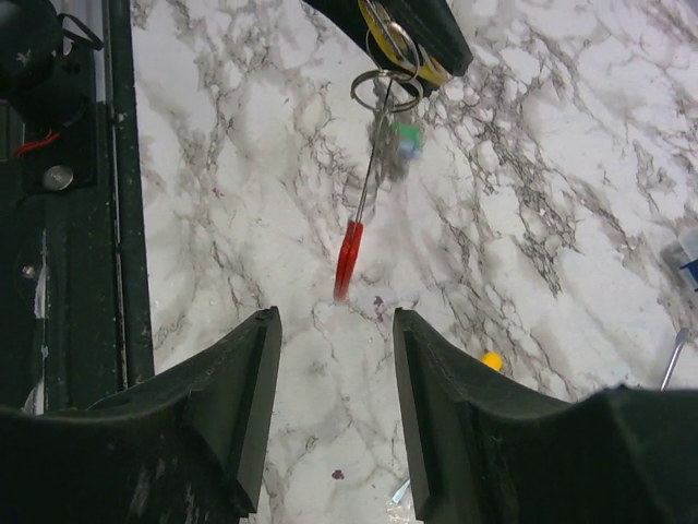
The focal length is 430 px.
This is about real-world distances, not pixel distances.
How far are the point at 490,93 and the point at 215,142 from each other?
0.32 meters

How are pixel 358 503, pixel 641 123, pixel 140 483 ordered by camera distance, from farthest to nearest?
pixel 641 123, pixel 358 503, pixel 140 483

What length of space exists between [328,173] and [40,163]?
30.2cm

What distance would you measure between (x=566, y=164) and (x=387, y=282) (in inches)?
9.51

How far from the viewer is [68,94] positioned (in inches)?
17.29

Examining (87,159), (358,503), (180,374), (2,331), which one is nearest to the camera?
(180,374)

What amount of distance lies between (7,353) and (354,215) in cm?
34.1

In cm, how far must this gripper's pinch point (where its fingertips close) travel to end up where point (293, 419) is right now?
24.6

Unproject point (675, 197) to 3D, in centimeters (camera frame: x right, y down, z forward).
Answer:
(34.5, -7.3, 45.1)

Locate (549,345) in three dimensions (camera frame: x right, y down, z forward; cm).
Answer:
(18.1, 7.4, 39.1)

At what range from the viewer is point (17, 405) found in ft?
1.18

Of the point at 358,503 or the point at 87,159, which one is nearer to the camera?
the point at 358,503

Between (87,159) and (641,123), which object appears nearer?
(87,159)

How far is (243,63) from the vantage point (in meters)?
0.50

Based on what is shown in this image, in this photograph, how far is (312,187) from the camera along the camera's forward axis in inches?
17.51

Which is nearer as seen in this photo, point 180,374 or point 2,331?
point 180,374

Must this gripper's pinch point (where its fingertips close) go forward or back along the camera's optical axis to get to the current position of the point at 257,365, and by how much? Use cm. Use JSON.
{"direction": "back", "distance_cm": 3.4}

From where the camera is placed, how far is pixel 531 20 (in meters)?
0.54

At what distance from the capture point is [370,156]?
457 mm

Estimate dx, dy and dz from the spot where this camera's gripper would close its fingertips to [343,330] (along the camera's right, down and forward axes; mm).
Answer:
(-3, 40, 243)

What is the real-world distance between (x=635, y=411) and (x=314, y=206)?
416 mm

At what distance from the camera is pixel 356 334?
39.1 centimetres

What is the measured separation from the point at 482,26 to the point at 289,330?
1.460ft

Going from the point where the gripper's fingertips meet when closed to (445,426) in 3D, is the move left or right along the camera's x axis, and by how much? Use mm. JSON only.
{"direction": "right", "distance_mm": 21}

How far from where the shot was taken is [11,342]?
38.0cm

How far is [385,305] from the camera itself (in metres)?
0.40

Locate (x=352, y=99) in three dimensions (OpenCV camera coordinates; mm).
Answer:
(1, -188, 487)
